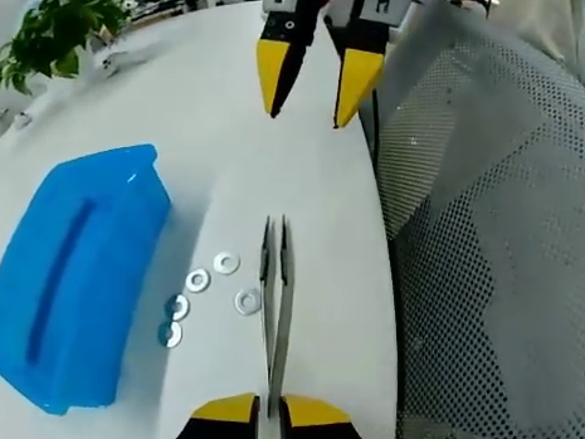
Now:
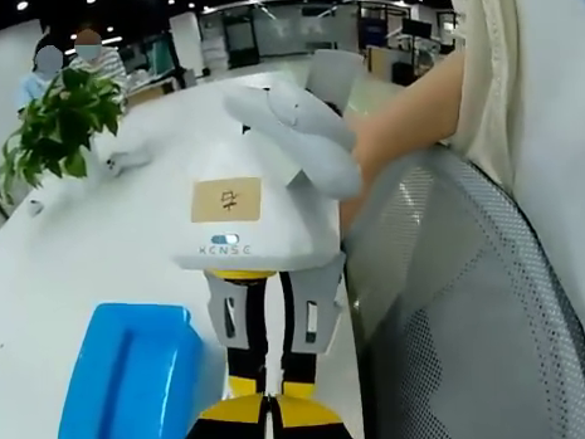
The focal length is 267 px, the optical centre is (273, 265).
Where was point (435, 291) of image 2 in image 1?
[482, 173]
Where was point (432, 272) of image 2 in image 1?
[477, 151]
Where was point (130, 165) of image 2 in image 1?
[127, 63]
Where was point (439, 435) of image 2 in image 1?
[489, 368]
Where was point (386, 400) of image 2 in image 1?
[414, 314]
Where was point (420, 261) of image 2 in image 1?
[462, 138]
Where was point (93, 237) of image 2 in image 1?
[76, 126]
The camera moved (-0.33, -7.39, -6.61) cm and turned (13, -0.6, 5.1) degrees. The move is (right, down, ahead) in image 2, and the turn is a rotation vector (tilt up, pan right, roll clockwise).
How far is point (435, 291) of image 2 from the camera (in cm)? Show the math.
Match in image 1: (482, 173)
Lens distortion: too large to triangulate
Estimated depth ~ 22.5 cm
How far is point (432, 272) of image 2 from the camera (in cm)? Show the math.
Match in image 1: (477, 151)
Lens distortion: too large to triangulate
Estimated depth ~ 23.0 cm
